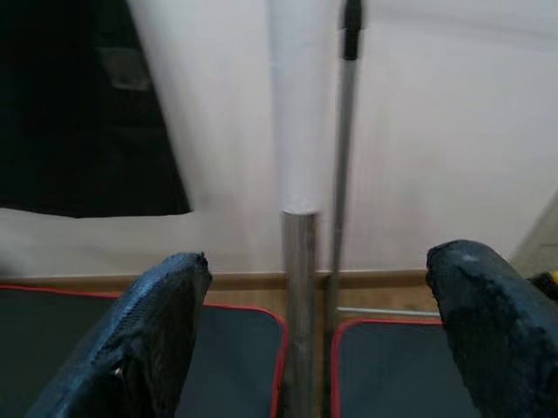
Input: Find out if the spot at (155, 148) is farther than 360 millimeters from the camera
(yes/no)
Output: Yes
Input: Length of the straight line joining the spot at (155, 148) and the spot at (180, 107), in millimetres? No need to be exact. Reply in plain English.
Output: The estimated distance from the spot at (180, 107) to the spot at (155, 148) is 70 millimeters.
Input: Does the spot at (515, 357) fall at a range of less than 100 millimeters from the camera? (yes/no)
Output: Yes
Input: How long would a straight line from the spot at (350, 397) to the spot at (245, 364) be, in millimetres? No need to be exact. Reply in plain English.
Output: The actual distance between the spot at (350, 397) and the spot at (245, 364) is close to 106 millimeters.
